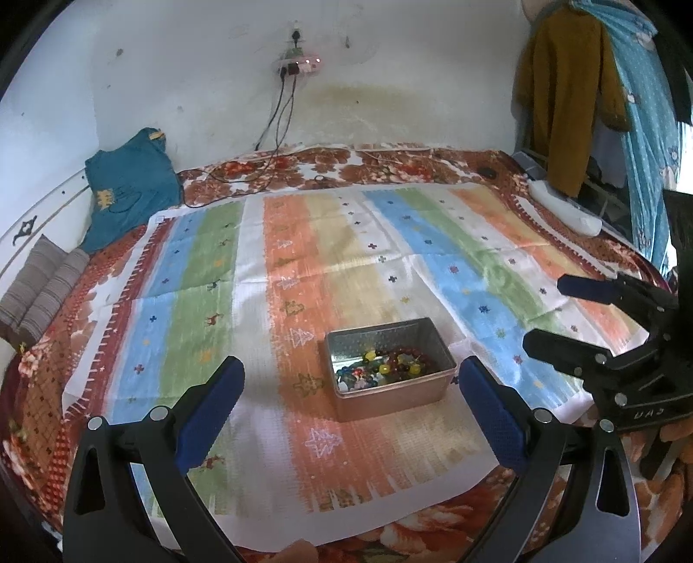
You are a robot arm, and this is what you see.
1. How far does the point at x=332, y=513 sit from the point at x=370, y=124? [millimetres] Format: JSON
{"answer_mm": 1236}
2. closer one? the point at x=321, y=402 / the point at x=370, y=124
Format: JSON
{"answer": "point at x=321, y=402"}
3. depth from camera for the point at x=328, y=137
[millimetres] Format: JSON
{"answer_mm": 1014}
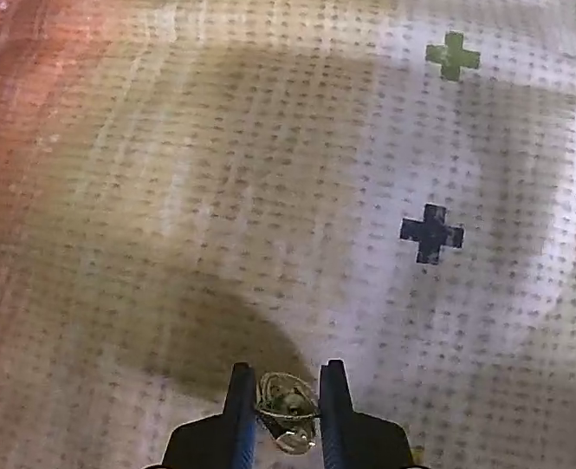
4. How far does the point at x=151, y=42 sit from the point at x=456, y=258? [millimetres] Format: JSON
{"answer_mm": 119}
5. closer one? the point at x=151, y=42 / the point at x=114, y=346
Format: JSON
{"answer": "point at x=114, y=346"}
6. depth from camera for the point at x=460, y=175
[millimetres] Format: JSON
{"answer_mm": 139}
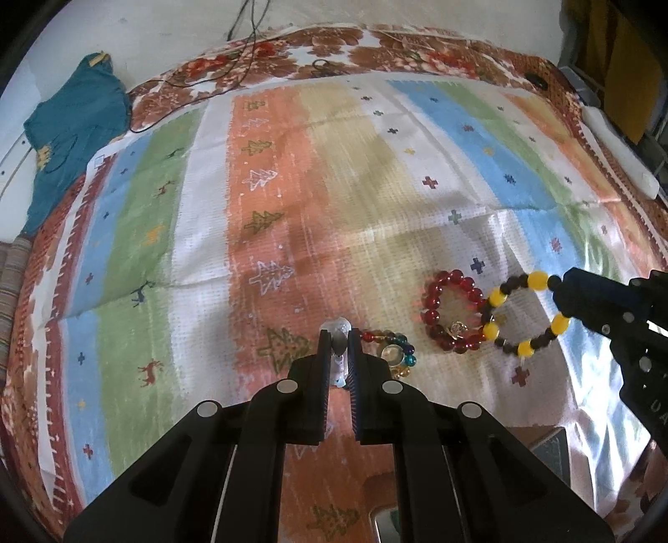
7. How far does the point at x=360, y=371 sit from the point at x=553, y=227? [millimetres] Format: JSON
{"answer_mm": 332}
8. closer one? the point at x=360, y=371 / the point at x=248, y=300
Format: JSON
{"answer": "point at x=360, y=371"}
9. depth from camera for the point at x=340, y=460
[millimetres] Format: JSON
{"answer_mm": 156}
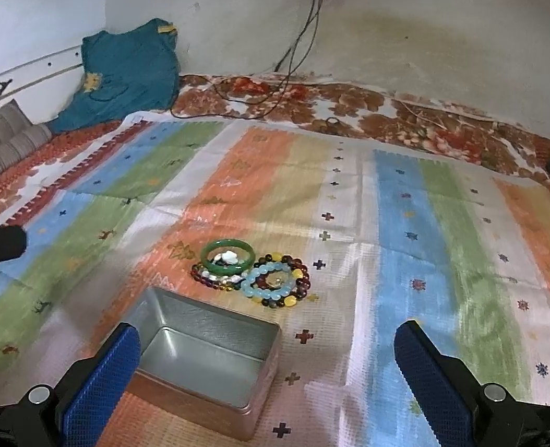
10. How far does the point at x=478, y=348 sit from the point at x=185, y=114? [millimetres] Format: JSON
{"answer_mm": 912}
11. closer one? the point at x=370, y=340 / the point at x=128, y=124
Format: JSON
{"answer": "point at x=370, y=340"}
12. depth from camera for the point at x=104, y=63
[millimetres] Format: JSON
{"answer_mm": 985}
